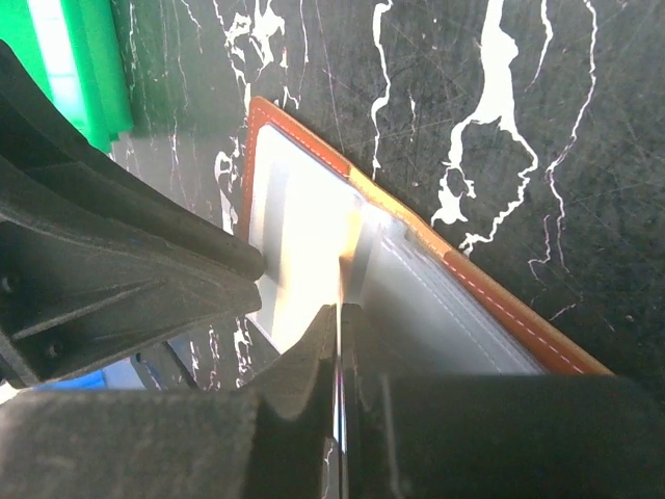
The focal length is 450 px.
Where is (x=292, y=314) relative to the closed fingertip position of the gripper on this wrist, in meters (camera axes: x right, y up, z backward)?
(-0.013, -0.007, -0.036)

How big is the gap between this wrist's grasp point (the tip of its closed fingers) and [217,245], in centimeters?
5.4

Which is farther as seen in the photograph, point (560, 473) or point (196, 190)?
point (196, 190)

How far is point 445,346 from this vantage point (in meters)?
0.120

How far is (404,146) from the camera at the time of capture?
0.126 m

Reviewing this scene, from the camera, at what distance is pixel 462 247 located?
0.120 meters

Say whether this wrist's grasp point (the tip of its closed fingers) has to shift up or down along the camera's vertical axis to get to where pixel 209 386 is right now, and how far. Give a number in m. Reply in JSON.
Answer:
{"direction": "down", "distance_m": 0.084}

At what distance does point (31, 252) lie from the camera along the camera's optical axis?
143mm

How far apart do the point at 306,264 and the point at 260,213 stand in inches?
1.31

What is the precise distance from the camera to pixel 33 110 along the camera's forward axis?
0.152 metres

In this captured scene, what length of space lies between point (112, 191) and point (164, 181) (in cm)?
13.8

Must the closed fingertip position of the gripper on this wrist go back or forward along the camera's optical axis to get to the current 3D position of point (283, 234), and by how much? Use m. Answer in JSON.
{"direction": "forward", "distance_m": 0.027}

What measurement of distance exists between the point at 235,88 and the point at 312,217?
73 millimetres

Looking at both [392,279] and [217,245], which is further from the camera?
[217,245]

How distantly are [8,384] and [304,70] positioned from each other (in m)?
0.147

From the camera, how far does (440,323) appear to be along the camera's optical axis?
120 millimetres

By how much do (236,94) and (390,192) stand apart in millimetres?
93

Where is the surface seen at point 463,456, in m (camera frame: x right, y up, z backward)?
(0.009, -0.014, -0.030)

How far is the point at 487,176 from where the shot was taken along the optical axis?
4.26 inches

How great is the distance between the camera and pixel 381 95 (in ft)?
0.420

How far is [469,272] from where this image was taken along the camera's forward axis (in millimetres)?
117

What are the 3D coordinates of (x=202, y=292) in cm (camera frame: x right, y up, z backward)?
(-4.7, -1.6, -16.5)

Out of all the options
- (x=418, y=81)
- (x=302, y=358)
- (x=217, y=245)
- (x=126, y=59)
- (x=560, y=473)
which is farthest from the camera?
(x=126, y=59)

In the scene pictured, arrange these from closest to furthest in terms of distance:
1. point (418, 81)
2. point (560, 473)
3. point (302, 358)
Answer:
point (560, 473)
point (302, 358)
point (418, 81)

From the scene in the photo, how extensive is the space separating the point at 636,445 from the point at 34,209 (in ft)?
0.486

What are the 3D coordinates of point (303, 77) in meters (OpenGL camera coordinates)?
(-0.010, 0.058, -0.153)

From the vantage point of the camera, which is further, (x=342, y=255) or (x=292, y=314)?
(x=292, y=314)
